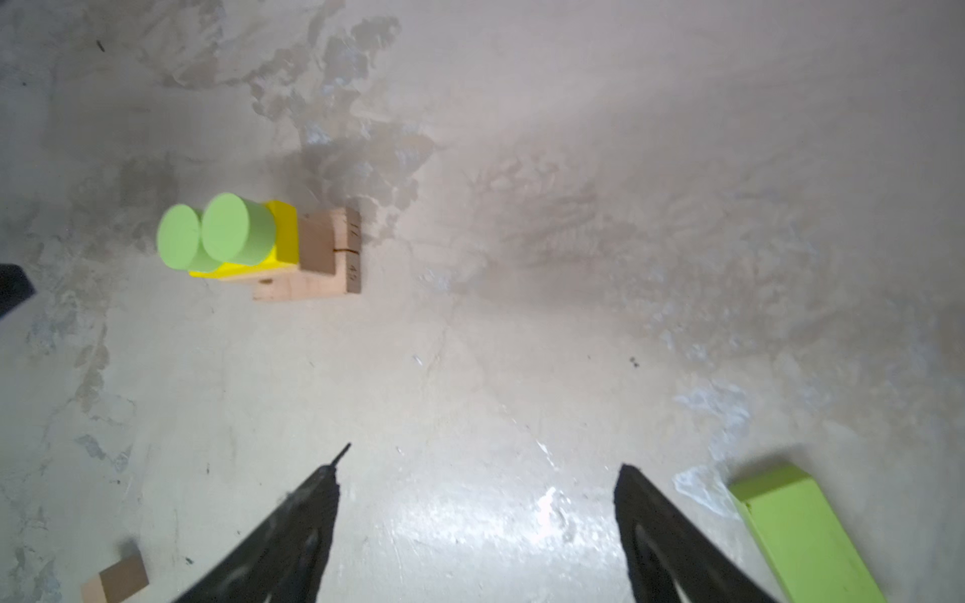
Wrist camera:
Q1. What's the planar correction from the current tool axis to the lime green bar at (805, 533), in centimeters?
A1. The sideways and vertical offset from the gripper's axis to the lime green bar at (805, 533) is 13.8 centimeters to the right and 5.8 centimeters down.

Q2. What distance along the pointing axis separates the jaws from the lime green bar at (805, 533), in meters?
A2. Ignoring sideways offset, the lime green bar at (805, 533) is ahead of the fingertips along the tool axis by 0.021 meters.

